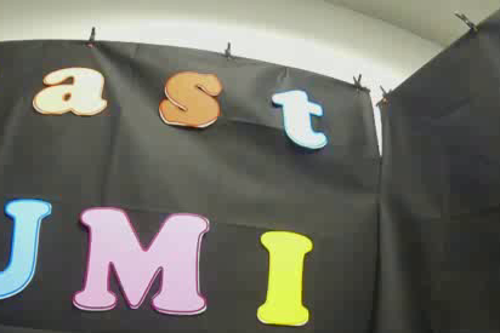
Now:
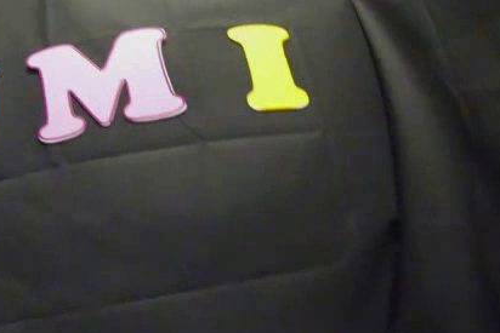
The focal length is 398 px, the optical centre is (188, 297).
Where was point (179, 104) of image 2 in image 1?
[200, 305]
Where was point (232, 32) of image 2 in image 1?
[265, 236]
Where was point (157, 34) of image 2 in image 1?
[201, 224]
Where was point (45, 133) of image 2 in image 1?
[79, 299]
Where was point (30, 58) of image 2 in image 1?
[85, 213]
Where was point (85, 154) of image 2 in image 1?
[109, 329]
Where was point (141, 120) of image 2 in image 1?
[165, 312]
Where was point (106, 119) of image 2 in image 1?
[135, 302]
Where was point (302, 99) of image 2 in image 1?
[303, 318]
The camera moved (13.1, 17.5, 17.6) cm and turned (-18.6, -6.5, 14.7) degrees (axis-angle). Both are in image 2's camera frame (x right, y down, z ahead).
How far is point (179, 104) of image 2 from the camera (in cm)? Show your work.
Match in image 1: (200, 305)
Lens distortion: too large to triangulate
Estimated depth ≈ 83.6 cm
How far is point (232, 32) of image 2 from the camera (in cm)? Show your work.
Match in image 1: (265, 236)
Lens distortion: too large to triangulate
Estimated depth ≈ 80.7 cm
